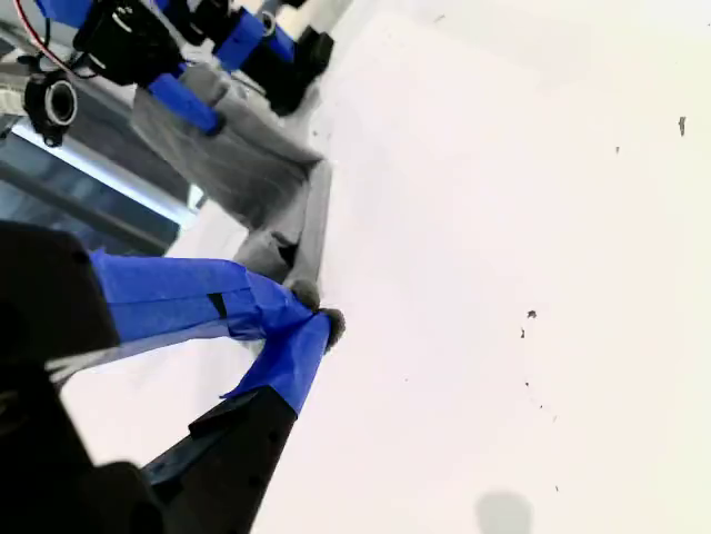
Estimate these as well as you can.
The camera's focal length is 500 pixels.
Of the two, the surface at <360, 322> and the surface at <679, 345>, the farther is the surface at <360, 322>.
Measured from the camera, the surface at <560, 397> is 18.3 centimetres away.
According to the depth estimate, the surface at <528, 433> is 18.5 centimetres from the camera.
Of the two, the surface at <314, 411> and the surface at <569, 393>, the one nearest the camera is the surface at <569, 393>.
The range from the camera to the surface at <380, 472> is 22.7 centimetres.
